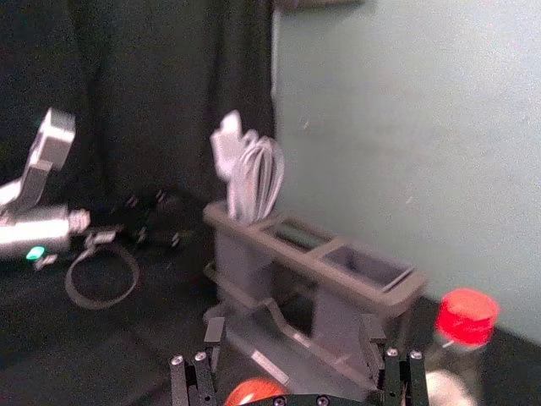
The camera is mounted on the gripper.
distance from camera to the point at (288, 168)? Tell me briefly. The depth is 102.3 cm.
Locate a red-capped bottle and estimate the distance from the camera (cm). (467, 318), 20.6 cm
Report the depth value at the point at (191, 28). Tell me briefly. About 81.9 cm from the camera.
